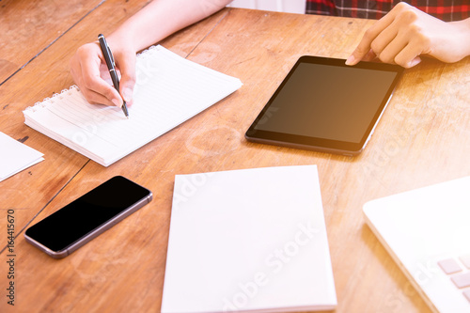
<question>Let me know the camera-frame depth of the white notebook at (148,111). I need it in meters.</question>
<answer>0.833</answer>
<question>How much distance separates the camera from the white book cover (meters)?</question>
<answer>0.672</answer>
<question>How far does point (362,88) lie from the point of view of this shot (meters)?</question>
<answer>0.820</answer>
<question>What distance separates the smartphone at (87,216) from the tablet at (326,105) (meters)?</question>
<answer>0.278</answer>
